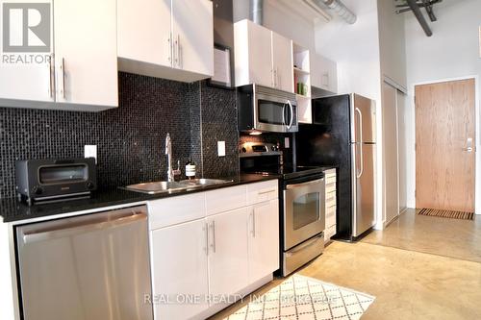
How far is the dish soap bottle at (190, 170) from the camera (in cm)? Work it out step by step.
Opposite edges: (190, 159), (190, 179)
Real span ≈ 17.0 cm
Span in the image = 179 - 159 = 20 px
Focal length ≈ 290 px
Distance = focal length * real span / span in the image = 290 * 17.0 / 20 = 246.5 cm
